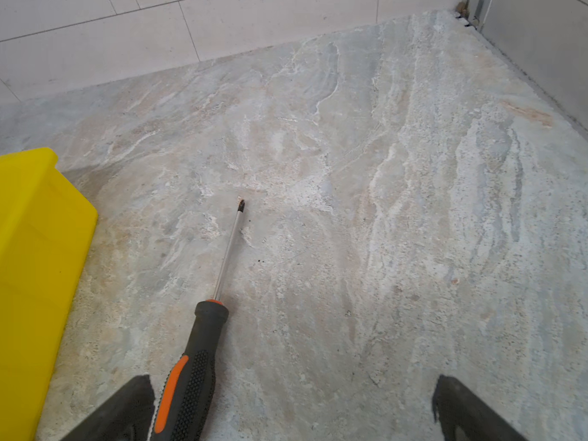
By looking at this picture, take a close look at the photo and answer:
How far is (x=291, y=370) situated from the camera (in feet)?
0.61

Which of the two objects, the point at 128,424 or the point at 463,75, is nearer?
the point at 128,424

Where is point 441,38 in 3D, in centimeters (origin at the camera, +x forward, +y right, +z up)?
(38.8, 19.9, 22.9)

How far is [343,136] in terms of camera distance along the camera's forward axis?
0.30m

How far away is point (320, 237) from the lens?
239 mm

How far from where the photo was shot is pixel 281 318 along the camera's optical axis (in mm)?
206

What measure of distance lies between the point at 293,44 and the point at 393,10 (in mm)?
160

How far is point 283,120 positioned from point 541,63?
0.33 metres

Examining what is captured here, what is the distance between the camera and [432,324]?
0.624 feet

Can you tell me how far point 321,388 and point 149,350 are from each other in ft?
0.41

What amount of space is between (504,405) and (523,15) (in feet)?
1.47

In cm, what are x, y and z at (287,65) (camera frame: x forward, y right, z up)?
(40.5, -1.0, 20.3)

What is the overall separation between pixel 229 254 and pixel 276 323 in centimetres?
6.8

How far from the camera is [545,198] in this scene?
0.755 ft

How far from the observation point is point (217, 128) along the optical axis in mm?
343

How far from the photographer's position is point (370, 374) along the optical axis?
17.9 cm

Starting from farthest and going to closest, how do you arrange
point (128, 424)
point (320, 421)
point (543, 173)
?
point (543, 173) → point (320, 421) → point (128, 424)

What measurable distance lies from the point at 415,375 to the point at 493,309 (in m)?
0.07

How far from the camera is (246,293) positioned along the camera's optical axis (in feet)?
0.73

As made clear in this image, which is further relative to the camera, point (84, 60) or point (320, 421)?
point (84, 60)

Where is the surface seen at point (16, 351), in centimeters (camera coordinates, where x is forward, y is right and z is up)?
(18.5, -18.2, -8.0)

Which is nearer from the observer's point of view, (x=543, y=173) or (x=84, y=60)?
(x=543, y=173)

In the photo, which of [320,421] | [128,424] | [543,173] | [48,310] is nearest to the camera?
[128,424]
